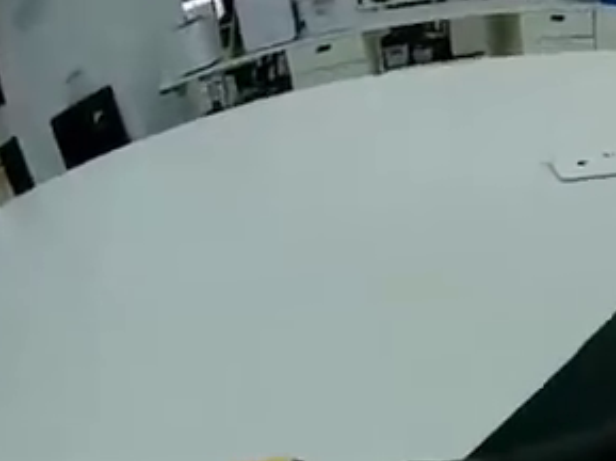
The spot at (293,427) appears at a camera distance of 23.3cm.
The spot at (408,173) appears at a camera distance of 45.8cm.
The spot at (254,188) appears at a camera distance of 54.9cm.
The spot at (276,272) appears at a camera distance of 37.3cm.
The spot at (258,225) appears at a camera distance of 46.0cm.
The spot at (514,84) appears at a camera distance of 65.3cm.
